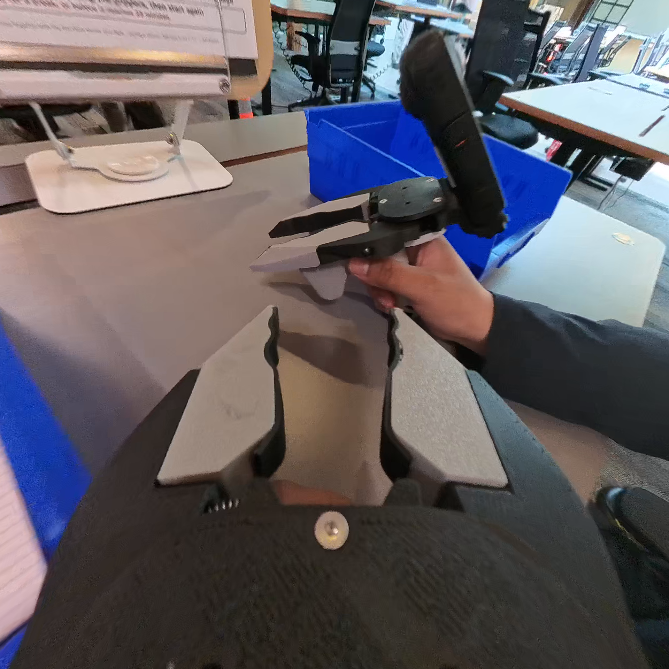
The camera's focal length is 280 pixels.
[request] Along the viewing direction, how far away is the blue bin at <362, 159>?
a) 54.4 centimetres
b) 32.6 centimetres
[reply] b)
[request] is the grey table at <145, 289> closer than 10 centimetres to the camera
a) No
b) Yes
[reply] a)
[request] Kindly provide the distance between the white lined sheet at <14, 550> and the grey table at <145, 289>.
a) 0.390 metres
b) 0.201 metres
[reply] b)
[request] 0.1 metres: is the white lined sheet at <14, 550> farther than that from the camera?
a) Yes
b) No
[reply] a)
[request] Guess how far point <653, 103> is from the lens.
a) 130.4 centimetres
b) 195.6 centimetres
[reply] b)
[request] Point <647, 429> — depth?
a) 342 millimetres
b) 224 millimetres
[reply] b)
